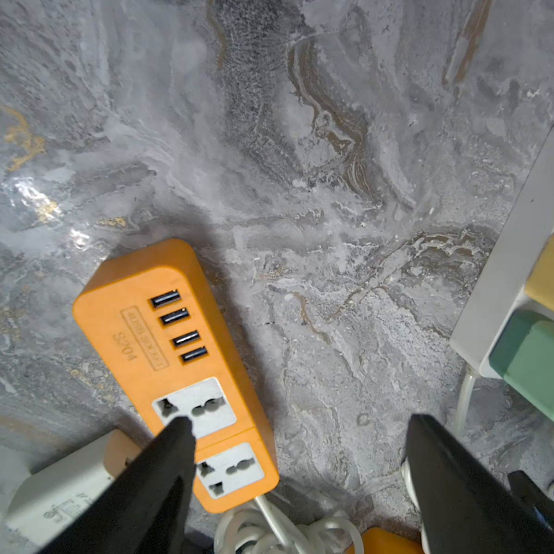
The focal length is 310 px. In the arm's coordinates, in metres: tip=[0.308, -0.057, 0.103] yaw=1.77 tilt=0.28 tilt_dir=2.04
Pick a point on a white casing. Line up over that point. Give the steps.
White casing: pixel (63, 489)
Where the gripper would land: (260, 289)
Offset right in the picture: about -0.116 m
Offset up in the picture: about -0.090 m
Picture right, in the arm's axes = (cos(yaw), sin(yaw)) = (cos(1.77), sin(1.77)) = (-0.198, 0.980)
Picture up, in the arm's axes = (-sin(yaw), cos(yaw)) = (-0.980, -0.198)
Move = offset right * picture right + offset up * picture up = -0.116 * (-0.198, 0.980) + (-0.090) * (-0.980, -0.198) = (0.111, -0.096) m
Goal = tip + move = (0.308, -0.057) + (0.111, -0.096) = (0.419, -0.153) m
Distance to move = sqrt(0.111^2 + (-0.096)^2) = 0.147 m
Lined up before moving (within 0.02 m)? 0.147 >= 0.02, so no
